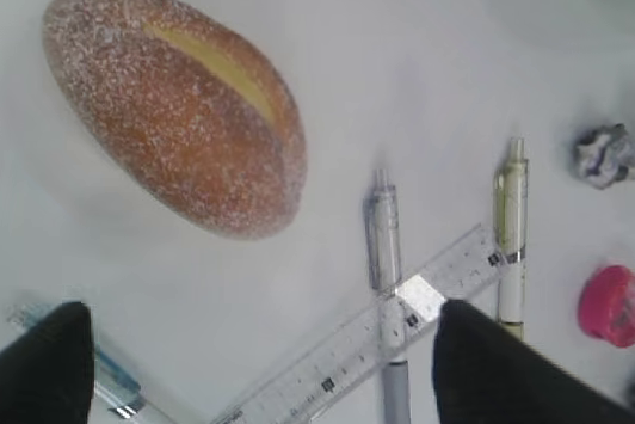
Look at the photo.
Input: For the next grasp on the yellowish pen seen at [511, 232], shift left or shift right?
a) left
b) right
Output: b) right
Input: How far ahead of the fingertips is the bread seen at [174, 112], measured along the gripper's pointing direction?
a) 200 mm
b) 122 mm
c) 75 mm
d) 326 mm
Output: c) 75 mm
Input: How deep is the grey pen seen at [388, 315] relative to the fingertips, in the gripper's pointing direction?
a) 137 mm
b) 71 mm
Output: a) 137 mm
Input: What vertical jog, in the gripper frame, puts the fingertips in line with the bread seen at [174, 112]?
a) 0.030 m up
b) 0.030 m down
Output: a) 0.030 m up
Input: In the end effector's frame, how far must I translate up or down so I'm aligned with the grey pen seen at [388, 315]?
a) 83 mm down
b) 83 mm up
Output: a) 83 mm down
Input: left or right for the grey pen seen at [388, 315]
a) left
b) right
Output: b) right
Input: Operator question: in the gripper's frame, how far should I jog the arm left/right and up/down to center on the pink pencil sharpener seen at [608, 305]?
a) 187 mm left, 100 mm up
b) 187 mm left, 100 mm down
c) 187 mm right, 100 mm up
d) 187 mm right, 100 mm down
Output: d) 187 mm right, 100 mm down
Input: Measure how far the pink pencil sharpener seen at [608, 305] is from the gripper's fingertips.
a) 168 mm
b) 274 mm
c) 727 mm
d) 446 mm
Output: b) 274 mm
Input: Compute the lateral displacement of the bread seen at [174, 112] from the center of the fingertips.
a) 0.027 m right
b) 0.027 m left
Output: b) 0.027 m left
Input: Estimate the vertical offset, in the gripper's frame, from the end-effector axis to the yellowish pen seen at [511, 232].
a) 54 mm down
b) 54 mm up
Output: a) 54 mm down
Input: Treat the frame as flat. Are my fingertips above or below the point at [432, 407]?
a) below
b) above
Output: b) above
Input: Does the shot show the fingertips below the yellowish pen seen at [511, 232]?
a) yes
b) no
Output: a) yes
